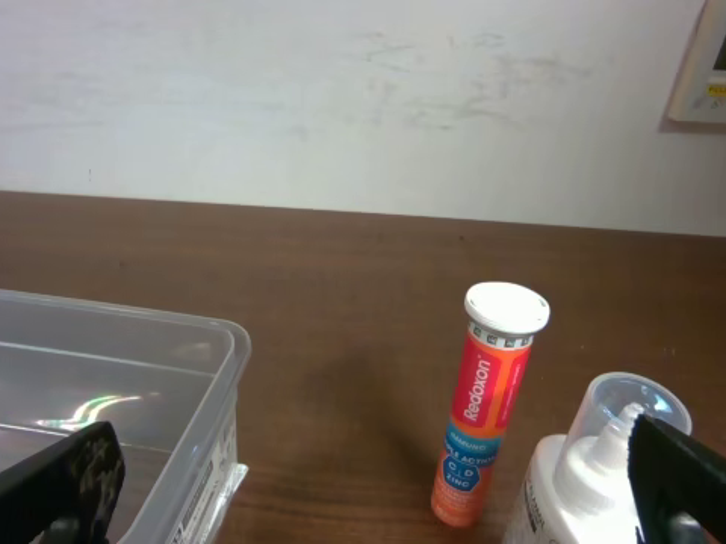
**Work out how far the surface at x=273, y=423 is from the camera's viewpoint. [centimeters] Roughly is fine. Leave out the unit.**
32

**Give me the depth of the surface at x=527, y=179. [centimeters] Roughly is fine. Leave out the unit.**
59

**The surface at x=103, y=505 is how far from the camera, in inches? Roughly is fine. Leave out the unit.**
3

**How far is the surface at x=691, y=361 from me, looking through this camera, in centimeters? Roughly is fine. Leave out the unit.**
40

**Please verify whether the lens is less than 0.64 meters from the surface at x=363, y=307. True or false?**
true

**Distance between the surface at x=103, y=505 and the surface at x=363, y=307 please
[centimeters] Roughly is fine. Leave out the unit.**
36

